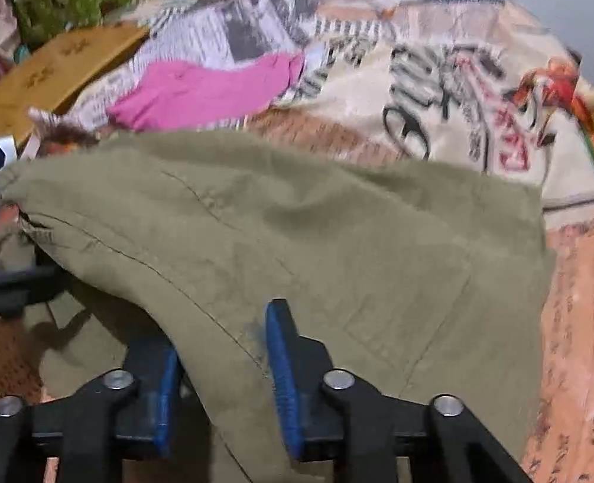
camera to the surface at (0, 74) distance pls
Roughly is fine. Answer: 1.12 m
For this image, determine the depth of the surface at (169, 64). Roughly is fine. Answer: 0.50 m
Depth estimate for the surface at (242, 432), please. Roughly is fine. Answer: 0.12 m
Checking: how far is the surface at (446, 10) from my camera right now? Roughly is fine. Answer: 0.49 m
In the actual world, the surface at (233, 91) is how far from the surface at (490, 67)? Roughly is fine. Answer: 0.38 m
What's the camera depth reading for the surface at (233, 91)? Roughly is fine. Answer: 0.43 m
